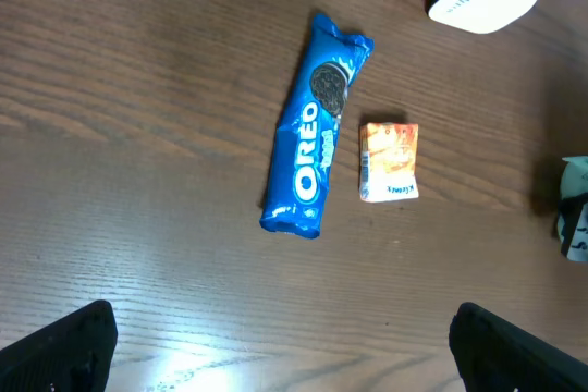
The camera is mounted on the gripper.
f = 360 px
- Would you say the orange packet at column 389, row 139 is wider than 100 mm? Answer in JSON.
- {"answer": false}
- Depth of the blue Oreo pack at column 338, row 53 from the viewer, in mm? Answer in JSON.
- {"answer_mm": 308}
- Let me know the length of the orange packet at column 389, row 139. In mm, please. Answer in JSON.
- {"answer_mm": 73}
